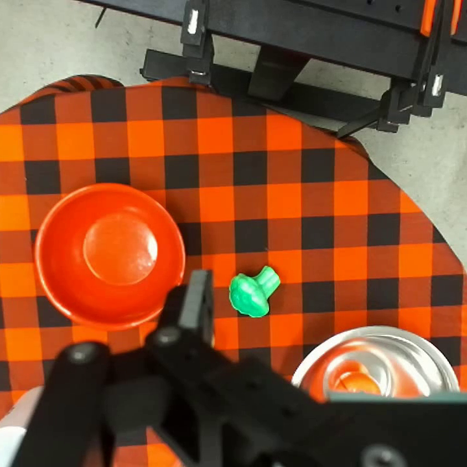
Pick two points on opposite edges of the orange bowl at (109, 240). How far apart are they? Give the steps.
Actual span ≈ 16.0 cm
Edge pixels: (65, 314), (150, 198)
Apparent span = √((150 − 65)² + (314 − 198)²) = 144 px
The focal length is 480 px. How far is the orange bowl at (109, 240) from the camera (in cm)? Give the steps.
Depth = focal length × actual span ÷ apparent span = 480 × 16.0 ÷ 144 = 53.3 cm
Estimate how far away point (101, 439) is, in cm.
9.0
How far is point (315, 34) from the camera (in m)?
0.56
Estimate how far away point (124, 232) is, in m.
0.57
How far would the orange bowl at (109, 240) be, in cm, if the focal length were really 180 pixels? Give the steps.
Depth = focal length × actual span ÷ apparent span = 180 × 16.0 ÷ 144 = 20.0 cm
